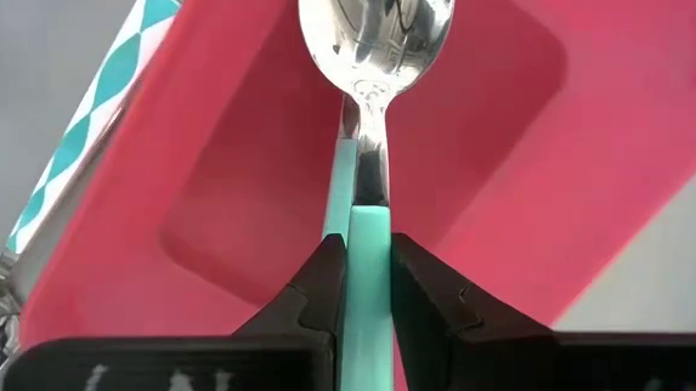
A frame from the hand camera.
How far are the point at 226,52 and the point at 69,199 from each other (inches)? 3.7in
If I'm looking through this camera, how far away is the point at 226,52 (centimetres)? 15.1cm
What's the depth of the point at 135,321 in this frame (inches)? 7.3in
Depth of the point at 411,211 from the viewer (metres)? 0.171m
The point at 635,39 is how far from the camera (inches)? 6.0in
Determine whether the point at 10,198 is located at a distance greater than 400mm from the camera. no
